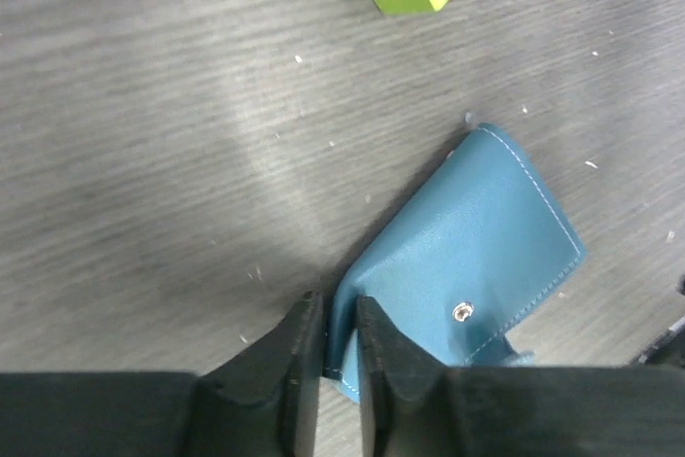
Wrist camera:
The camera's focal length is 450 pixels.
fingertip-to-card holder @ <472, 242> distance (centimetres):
5.3
